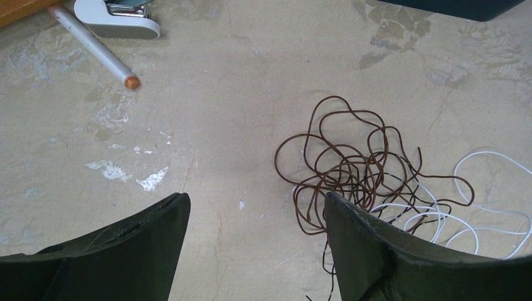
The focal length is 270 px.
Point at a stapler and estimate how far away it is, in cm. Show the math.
Location: (115, 18)
Endpoints: (79, 19), (151, 19)
Size in pixels = 151 - 79 = 72 px
True size: about 5.8 cm
Distance from the camera = focal length * true size / size in pixels = 270 * 5.8 / 72 = 21.8 cm
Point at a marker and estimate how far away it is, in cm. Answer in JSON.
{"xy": [71, 20], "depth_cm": 24.0}
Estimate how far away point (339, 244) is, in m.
0.119
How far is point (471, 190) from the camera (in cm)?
28.2
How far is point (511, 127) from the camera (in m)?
0.288
